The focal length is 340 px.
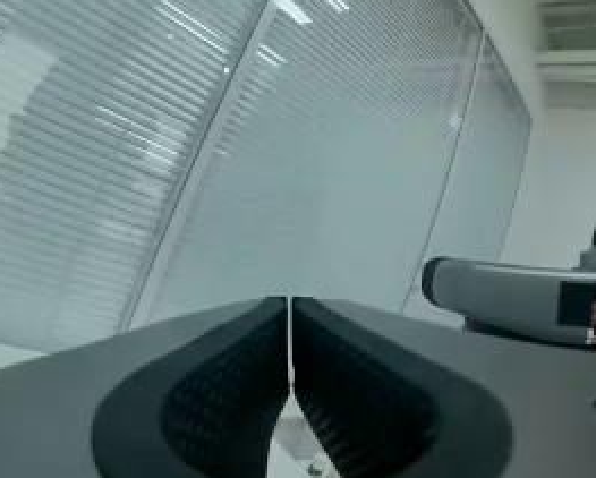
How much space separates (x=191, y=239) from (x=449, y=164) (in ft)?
3.723

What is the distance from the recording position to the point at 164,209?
73.5cm

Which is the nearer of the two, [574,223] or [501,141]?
[501,141]

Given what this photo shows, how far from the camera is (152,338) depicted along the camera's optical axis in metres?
0.080

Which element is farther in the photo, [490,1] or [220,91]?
[490,1]

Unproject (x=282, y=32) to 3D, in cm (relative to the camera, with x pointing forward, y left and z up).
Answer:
(74.5, 3.6, 51.1)

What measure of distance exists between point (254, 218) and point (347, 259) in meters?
0.401

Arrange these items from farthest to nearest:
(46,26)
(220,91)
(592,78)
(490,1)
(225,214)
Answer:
(592,78) > (490,1) > (225,214) > (220,91) > (46,26)

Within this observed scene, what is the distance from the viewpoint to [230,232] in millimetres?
852

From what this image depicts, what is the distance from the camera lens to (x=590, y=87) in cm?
185.6

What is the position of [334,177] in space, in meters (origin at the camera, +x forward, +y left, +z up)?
(1.006, -0.109, 0.178)

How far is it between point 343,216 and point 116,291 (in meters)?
0.673

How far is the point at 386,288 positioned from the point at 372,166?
50.0 centimetres

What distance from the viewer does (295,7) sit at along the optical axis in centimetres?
74.3

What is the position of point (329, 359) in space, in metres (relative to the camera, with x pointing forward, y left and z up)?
(0.093, -0.008, -0.032)

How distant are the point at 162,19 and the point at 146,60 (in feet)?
0.316

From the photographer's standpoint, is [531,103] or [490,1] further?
[531,103]

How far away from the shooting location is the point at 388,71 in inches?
40.05

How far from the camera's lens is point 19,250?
576 millimetres

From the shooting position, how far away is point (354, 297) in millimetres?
1232

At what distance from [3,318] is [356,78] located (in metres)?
1.093

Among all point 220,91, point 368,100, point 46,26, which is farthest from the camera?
point 368,100

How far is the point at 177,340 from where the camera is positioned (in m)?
0.079
